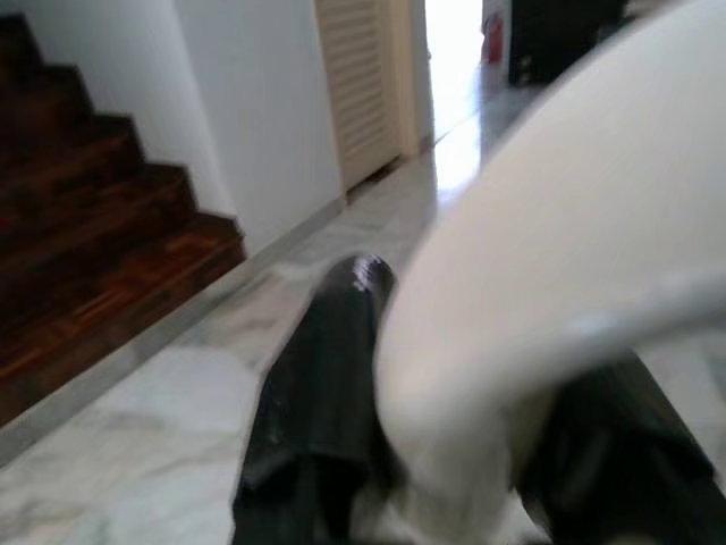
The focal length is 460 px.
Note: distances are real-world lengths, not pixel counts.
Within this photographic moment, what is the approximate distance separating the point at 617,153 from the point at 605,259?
0.49 inches

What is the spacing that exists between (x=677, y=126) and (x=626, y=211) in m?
0.011

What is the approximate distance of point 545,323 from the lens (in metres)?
0.056

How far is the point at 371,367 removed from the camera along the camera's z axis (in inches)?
2.49

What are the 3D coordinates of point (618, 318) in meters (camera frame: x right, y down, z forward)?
(0.029, 0.006, 0.053)

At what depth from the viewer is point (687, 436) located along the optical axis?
6.7cm

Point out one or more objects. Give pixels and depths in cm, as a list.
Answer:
- pale dustpan handle (546, 274): 5.6 cm

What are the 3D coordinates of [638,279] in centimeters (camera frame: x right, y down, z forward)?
(3.1, 0.1, 5.1)

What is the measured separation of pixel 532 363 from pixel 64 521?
1.066m

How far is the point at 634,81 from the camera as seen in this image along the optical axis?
5.5 cm

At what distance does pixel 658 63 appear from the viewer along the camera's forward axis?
0.054m

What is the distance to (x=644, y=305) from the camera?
5.1 cm

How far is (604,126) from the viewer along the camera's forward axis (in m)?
0.055

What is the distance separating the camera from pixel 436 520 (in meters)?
0.068
